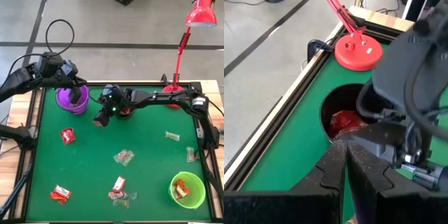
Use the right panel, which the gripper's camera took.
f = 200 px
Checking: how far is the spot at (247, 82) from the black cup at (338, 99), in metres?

1.428 metres

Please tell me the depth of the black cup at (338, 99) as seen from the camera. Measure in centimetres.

42.2 centimetres

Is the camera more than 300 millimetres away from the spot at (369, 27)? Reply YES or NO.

YES

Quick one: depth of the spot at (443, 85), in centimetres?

16.4 centimetres

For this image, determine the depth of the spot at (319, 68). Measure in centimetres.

57.8 centimetres

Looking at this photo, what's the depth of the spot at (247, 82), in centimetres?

162.6 centimetres

